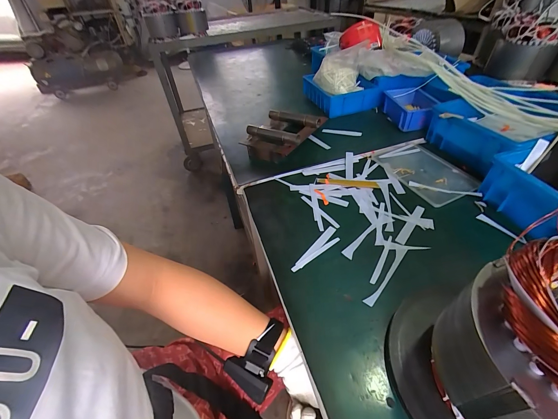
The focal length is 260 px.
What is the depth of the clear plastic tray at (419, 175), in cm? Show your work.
Edge pixels: (381, 149), (461, 197)
True size ≈ 19.0 cm
Apparent size = √((461 - 381)² + (197 - 149)²) = 93 px
Depth = focal length × true size / apparent size = 260 × 19.0 / 93 = 53.1 cm
